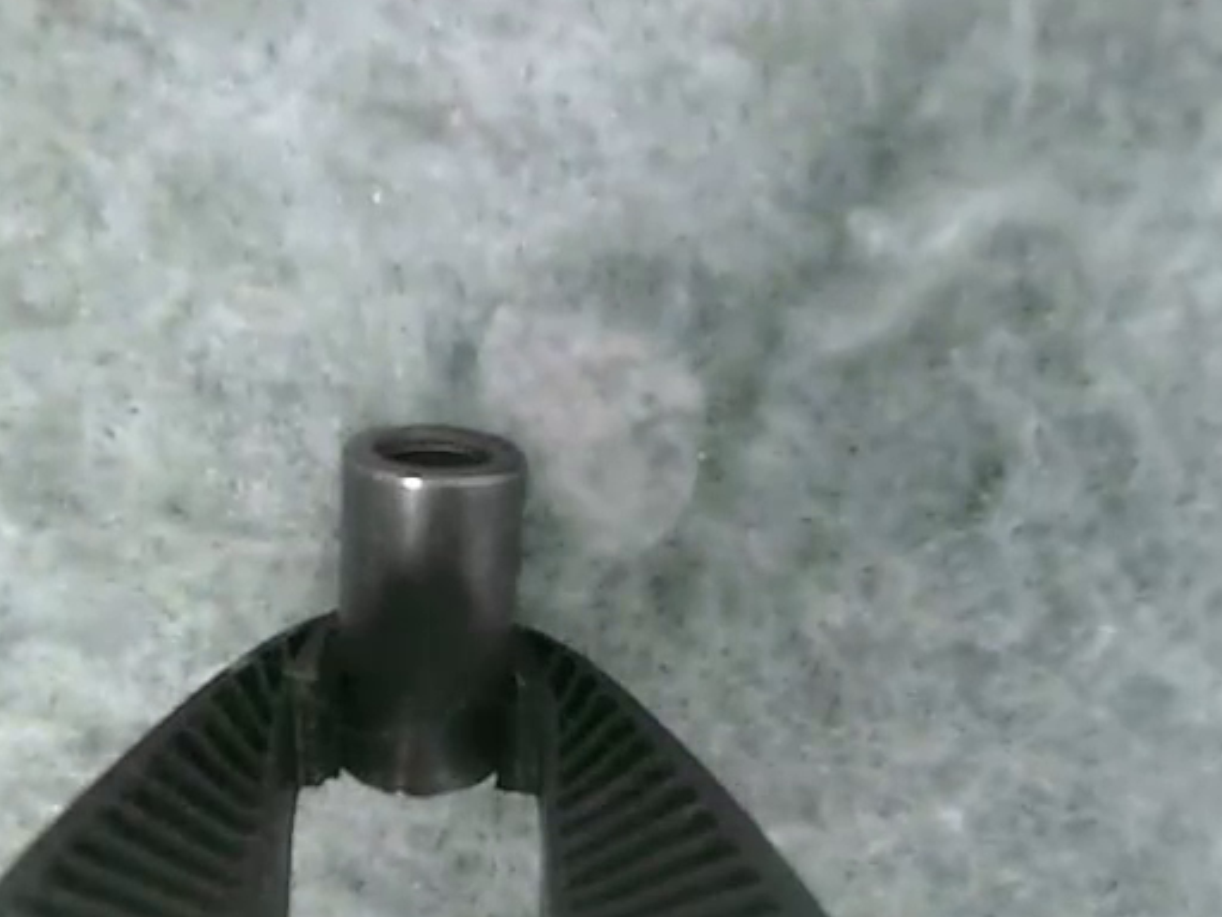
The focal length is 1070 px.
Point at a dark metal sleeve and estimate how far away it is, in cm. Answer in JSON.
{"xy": [433, 493], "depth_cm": 10.8}
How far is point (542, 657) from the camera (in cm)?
12.3
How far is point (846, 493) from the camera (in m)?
0.130
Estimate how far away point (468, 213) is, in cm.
12.5
